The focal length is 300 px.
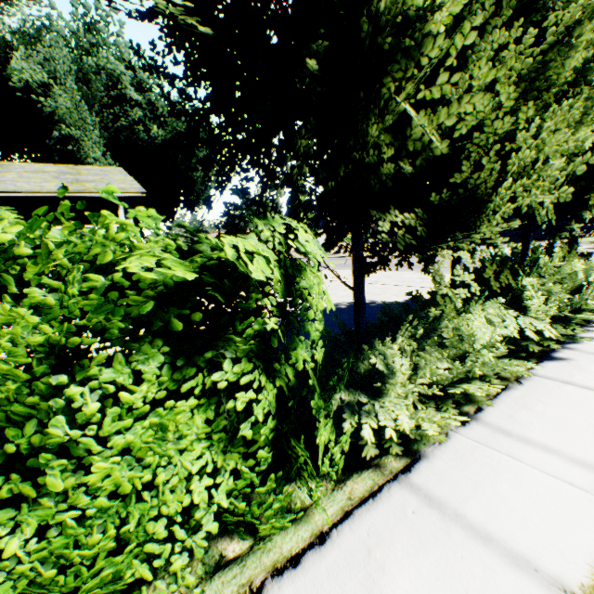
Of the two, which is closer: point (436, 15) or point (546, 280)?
point (436, 15)

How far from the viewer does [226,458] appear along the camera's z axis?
1.81 meters

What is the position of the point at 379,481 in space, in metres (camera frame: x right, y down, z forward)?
(0.68, 1.52, 2.45)

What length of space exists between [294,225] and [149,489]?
5.88 ft

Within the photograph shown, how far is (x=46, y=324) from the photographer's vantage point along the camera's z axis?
136cm

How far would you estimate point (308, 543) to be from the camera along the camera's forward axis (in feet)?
6.59

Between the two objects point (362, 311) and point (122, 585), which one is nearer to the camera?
point (122, 585)

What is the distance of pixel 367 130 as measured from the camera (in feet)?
7.12

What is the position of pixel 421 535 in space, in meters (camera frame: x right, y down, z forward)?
(0.83, 1.59, 1.99)

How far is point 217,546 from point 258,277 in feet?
6.82

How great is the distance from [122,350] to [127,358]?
494 mm

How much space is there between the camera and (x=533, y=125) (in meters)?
1.75

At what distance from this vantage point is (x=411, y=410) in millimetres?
2973

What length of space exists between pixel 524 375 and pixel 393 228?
2.61m

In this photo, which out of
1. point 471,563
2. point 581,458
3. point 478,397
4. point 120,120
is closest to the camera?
point 471,563

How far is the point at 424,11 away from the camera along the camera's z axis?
1.97 metres

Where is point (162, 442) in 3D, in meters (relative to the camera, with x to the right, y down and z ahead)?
(-0.71, 0.77, 1.57)

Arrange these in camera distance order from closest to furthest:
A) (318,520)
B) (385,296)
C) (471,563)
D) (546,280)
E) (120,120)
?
(471,563), (318,520), (546,280), (385,296), (120,120)

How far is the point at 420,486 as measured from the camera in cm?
236

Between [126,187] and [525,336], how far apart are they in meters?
13.4

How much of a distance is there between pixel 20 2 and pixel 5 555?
3431 cm

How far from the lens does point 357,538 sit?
2004 millimetres

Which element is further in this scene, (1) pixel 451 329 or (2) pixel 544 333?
(2) pixel 544 333
